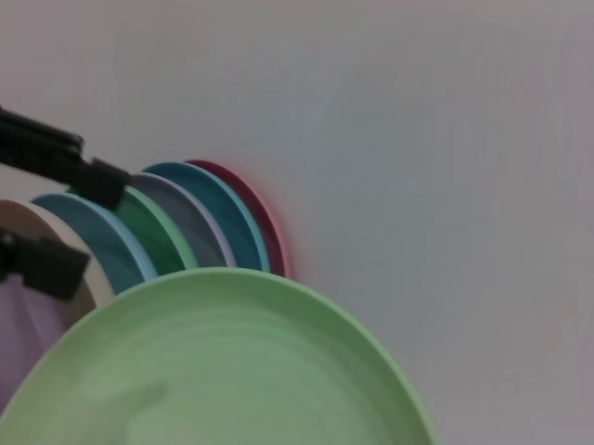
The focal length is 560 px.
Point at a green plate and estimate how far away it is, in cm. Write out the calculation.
Pixel: (168, 249)
Edges: (140, 243), (171, 220)
Size in pixels = sqrt((171 - 140)**2 + (243 - 220)**2) = 39 px
Real size ~ 2.6 cm
Depth = focal length * real size / size in pixels = 560 * 2.6 / 39 = 37.3 cm
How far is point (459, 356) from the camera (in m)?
0.430
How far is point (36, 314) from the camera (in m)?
0.332
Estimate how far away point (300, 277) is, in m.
0.491
